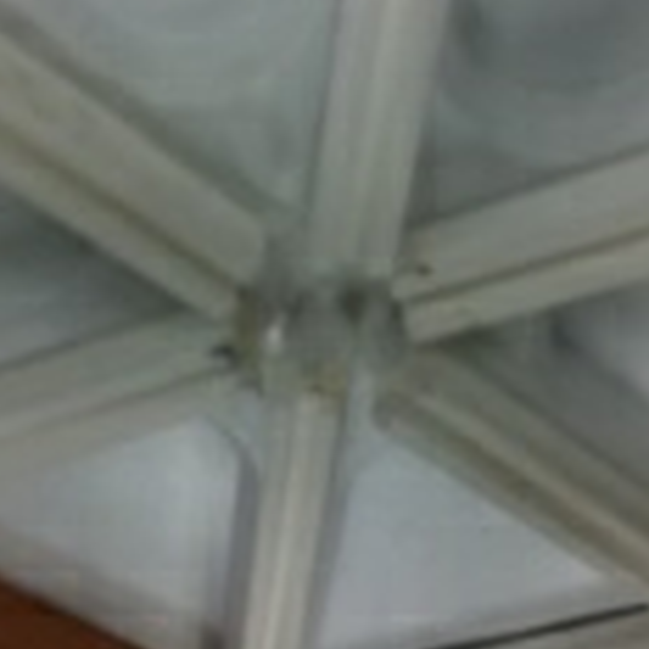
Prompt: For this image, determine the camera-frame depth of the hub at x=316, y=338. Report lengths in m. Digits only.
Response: 0.097

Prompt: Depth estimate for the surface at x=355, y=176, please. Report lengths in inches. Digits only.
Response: 3.3

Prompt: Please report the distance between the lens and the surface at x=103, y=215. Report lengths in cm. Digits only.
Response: 8.2

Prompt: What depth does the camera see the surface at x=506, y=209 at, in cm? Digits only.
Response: 8.1

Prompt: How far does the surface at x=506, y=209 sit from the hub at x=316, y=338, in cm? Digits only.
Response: 2.7

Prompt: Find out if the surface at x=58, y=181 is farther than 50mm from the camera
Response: Yes.

